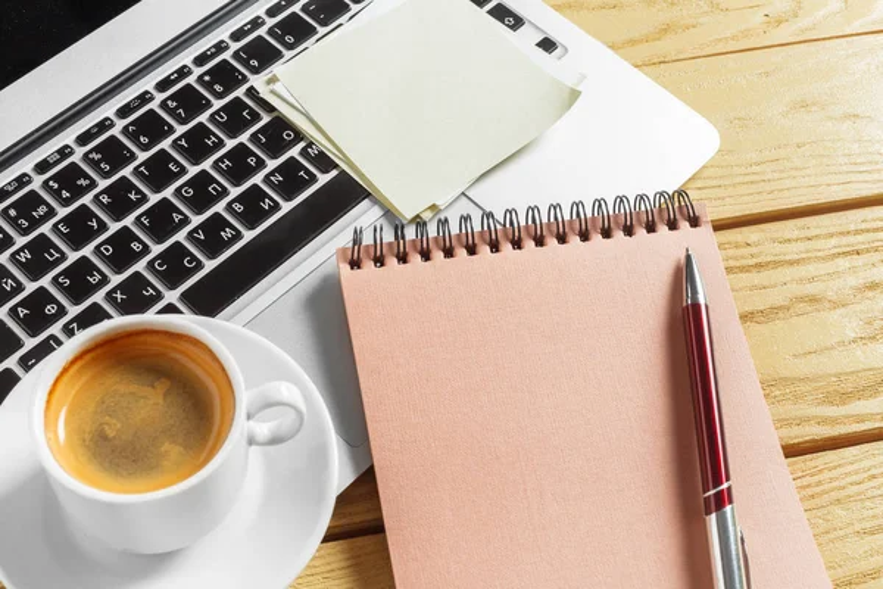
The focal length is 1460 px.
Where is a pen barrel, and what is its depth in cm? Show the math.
Position in the image: (707, 411)
Edges: (695, 304), (718, 510)
Span in the image = √((718 - 695)² + (510 - 304)²) = 207 px
Actual span ≈ 7.8 cm
Depth = focal length × actual span / span in the image = 1460 × 7.8 / 207 = 55.0 cm
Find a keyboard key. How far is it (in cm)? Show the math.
Position in the image: (272, 246)
Edges: (190, 308), (358, 183)
Span in the image = √((358 - 190)² + (308 - 183)²) = 209 px
Actual span ≈ 8.5 cm
Depth = focal length × actual span / span in the image = 1460 × 8.5 / 209 = 59.4 cm
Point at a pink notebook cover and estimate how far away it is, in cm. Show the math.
Position in the image: (559, 418)
Edges: (348, 317), (811, 533)
Span in the image = √((811 - 348)² + (533 - 317)²) = 511 px
Actual span ≈ 19.4 cm
Depth = focal length × actual span / span in the image = 1460 × 19.4 / 511 = 55.4 cm
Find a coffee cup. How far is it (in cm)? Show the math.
Position in the image: (152, 430)
Edges: (37, 448), (305, 407)
Span in the image = √((305 - 37)² + (448 - 407)²) = 271 px
Actual span ≈ 9.2 cm
Depth = focal length × actual span / span in the image = 1460 × 9.2 / 271 = 49.6 cm
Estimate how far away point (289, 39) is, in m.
0.646
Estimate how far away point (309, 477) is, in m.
0.527
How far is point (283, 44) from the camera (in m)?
0.645
